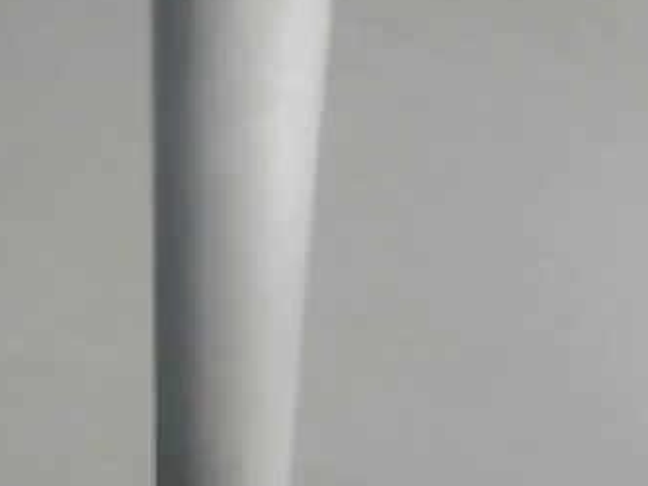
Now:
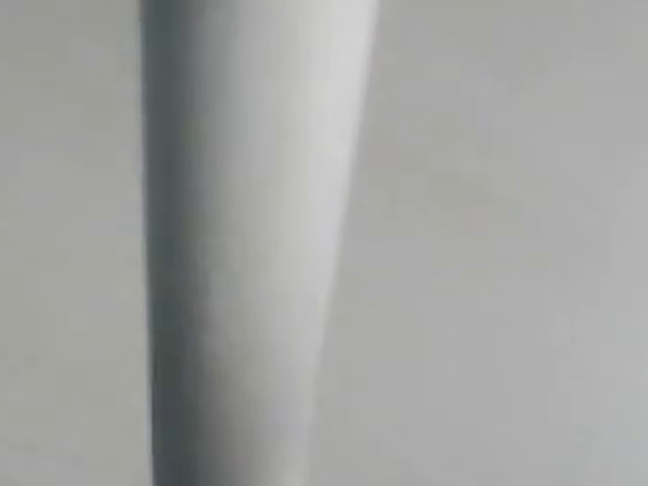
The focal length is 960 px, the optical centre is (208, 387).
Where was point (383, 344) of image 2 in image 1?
[472, 218]
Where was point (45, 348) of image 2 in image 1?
[94, 224]
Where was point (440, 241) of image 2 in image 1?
[542, 93]
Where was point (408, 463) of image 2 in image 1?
[495, 357]
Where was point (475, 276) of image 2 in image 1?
[581, 135]
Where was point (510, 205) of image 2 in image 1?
[625, 49]
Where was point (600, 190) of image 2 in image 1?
out of view
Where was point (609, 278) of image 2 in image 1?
out of view
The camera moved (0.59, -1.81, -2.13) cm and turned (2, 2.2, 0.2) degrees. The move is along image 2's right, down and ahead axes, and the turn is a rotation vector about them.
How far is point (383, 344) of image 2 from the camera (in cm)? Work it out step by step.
Same point in image 1: (472, 218)
Lens distortion: small
Corrected for the turn = (472, 218) rotated by (-2, -2.2, -0.2) degrees = (431, 253)
Disparity in y = 253 − 344 = -91 px
Pixels from centre = 253 − 387 = -134 px
Depth = (focal length × move down − pixels from centre × move ahead) / disparity = (960 × (-1.81) − (-134) × (-2.13)) / (-91) = (-1737.6 − 285.42) / (-91) = -2023.02 / (-91) = 22.2 cm
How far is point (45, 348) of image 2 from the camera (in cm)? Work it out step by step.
Same point in image 1: (94, 224)
Lens distortion: small
Corrected for the turn = (94, 224) rotated by (-2, -2.2, -0.2) degrees = (57, 258)
Disparity in y = 258 − 348 = -90 px
Pixels from centre = 258 − 387 = -129 px
Depth = (focal length × move down − pixels from centre × move ahead) / disparity = (960 × (-1.81) − (-129) × (-2.13)) / (-90) = (-1737.6 − 274.77) / (-90) = -2012.37 / (-90) = 22.4 cm
